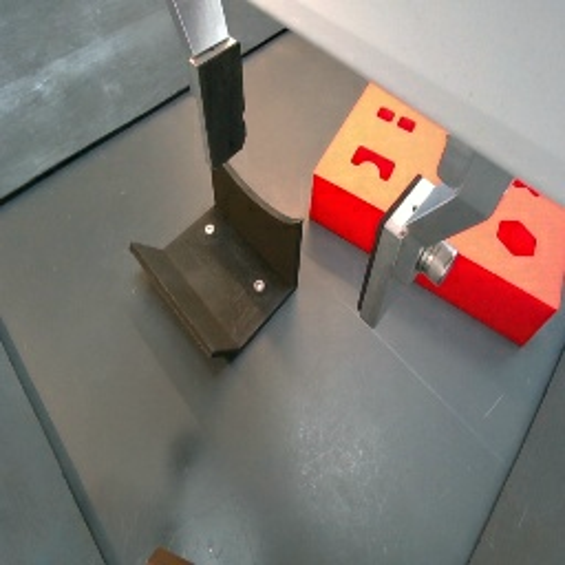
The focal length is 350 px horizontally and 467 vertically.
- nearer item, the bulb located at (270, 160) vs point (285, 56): not in the image
- estimated depth of the floor located at (332, 464) (centimeters): 27.0
- red board (x, y): (416, 142)
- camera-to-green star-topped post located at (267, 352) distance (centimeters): green star-topped post not visible
- range to point (290, 153) (centimeters): 43.4
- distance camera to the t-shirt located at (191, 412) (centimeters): t-shirt not visible
- measured depth of point (281, 96) (centimeters): 48.8
